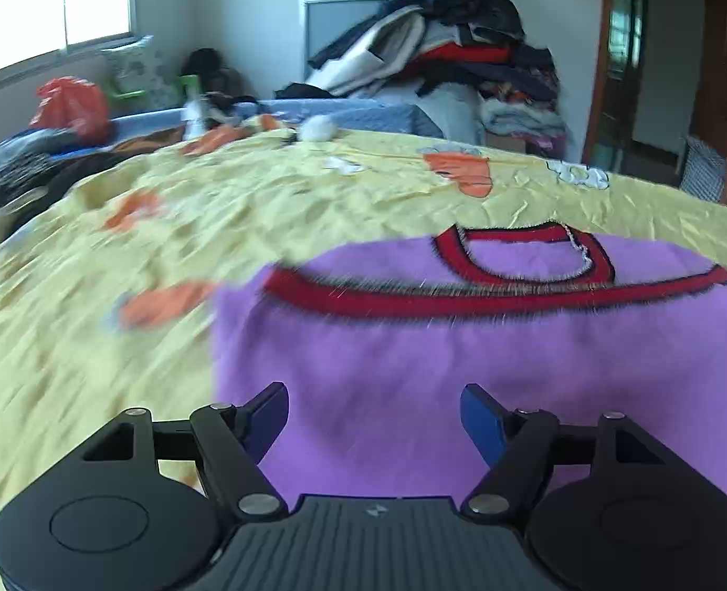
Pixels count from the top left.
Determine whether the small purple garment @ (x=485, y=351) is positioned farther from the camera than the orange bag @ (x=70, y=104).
no

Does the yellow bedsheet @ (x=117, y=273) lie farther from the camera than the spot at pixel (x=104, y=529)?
yes

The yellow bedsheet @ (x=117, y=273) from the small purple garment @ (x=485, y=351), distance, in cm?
~30.7 cm

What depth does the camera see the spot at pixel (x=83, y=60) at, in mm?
~1431 mm

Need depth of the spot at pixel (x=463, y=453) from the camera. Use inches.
~6.8 in

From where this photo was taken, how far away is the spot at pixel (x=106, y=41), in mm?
~1546 mm

